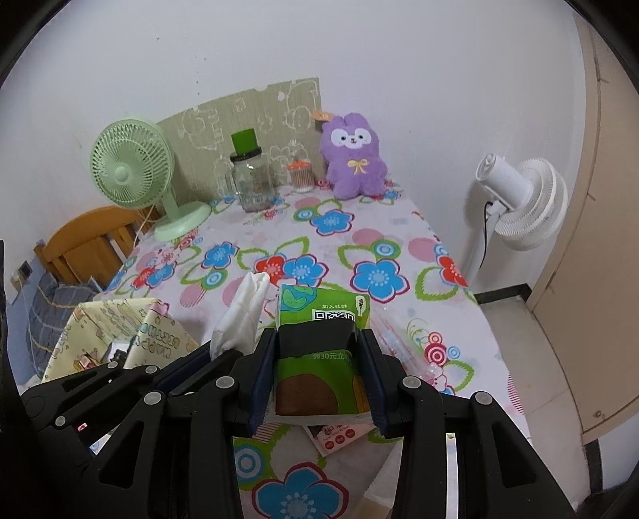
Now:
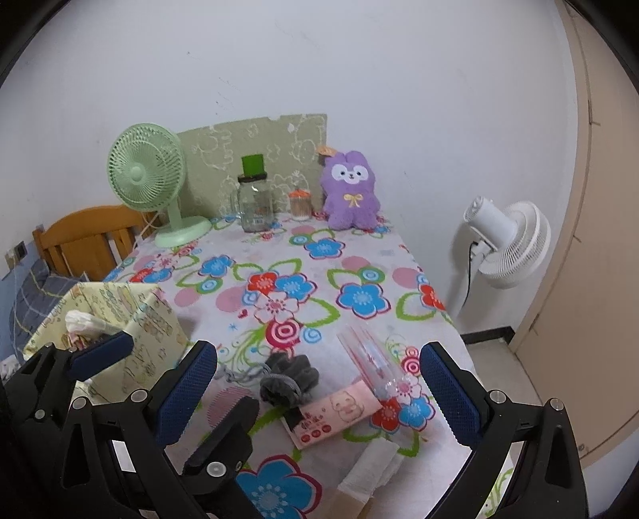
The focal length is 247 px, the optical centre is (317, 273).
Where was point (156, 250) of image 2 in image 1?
[156, 245]
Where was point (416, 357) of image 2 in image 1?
[440, 344]
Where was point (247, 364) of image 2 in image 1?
hidden
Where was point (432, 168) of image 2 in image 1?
[438, 125]
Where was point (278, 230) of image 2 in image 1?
[280, 206]
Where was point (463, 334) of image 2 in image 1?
[480, 294]
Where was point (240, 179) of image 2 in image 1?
[232, 158]
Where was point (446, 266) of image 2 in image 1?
[460, 225]
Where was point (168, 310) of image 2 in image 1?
[172, 322]
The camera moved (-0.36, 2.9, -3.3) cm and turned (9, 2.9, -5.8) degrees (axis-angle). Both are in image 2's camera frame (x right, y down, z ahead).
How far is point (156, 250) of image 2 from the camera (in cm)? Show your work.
Same point in image 1: (156, 245)
Lens distortion: too large to triangulate
Depth ≈ 53.8 cm
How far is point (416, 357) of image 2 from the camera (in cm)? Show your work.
Same point in image 1: (440, 344)
Lens distortion: too large to triangulate
Depth ≈ 26.7 cm
